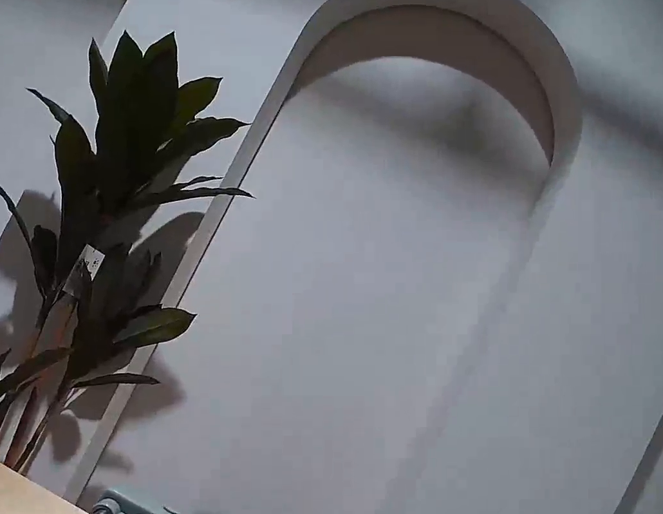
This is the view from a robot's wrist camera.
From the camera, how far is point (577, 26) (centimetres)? 188.8
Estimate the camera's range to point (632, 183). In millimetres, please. 1798
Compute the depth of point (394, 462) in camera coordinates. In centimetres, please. 175.6
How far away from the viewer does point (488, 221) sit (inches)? 76.4
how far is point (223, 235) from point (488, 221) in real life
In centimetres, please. 76.5
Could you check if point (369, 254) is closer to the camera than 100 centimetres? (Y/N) N.
